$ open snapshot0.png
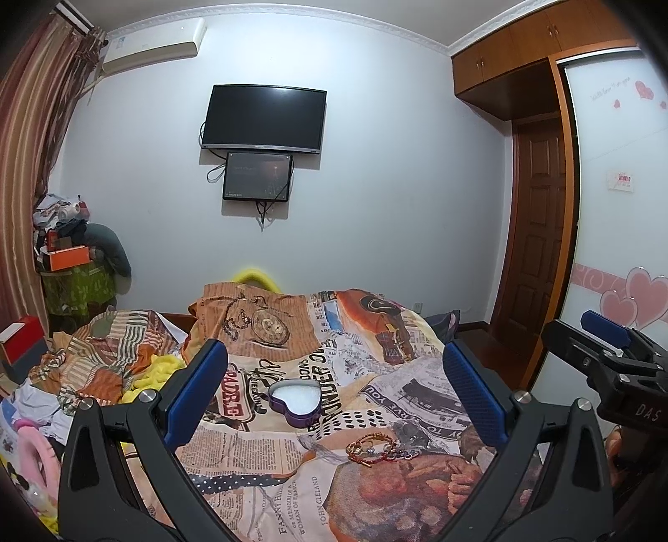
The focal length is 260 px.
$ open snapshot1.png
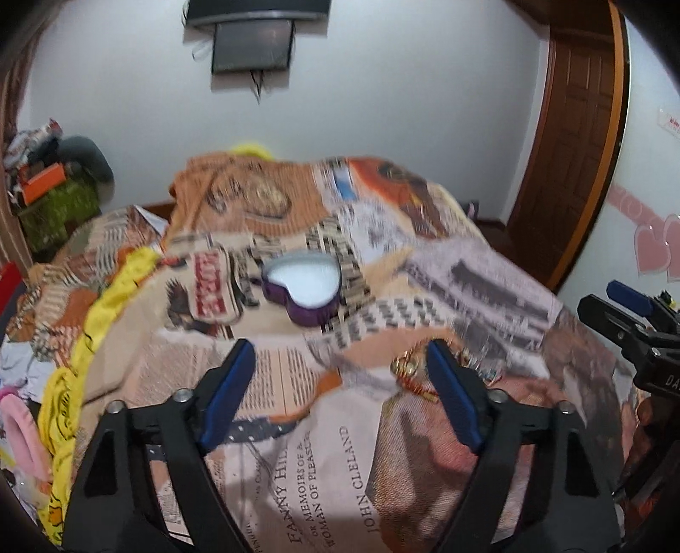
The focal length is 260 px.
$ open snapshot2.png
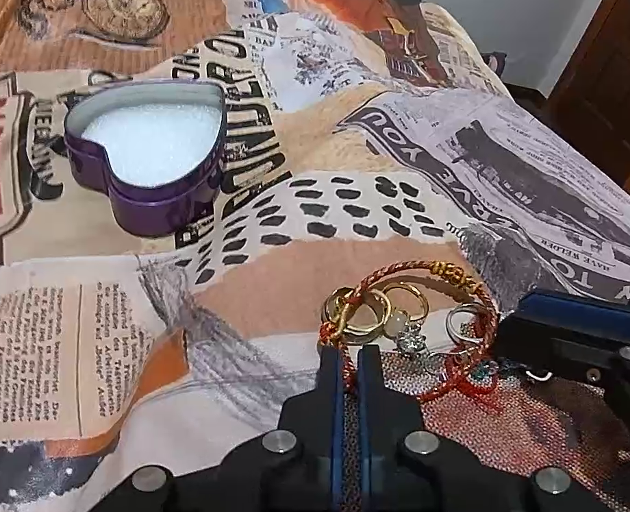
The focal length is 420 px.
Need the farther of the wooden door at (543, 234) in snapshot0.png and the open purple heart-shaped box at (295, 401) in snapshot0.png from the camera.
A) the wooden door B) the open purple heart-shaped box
A
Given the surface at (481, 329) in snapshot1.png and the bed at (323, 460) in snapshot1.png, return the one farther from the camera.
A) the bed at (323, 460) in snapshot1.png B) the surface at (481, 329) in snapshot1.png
B
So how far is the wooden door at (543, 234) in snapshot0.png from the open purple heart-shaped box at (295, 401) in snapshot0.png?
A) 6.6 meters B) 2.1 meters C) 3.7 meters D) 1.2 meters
B
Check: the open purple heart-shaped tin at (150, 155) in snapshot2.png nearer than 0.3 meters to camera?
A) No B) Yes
B
